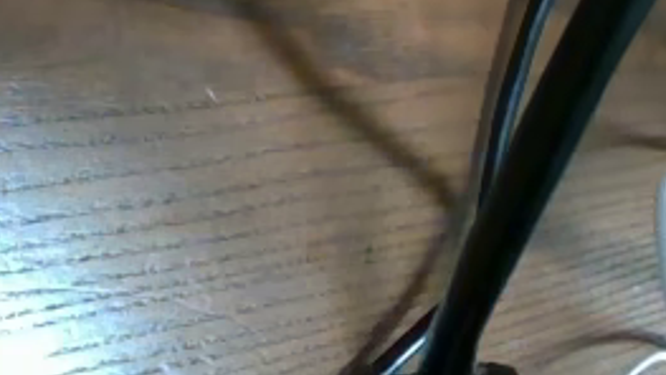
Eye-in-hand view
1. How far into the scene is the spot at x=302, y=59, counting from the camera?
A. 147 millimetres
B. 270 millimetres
A
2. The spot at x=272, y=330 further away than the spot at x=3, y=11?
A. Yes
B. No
A
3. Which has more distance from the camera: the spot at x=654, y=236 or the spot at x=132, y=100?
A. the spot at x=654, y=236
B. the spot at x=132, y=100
A
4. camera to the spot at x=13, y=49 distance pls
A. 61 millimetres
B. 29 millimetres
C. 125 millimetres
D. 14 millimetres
C
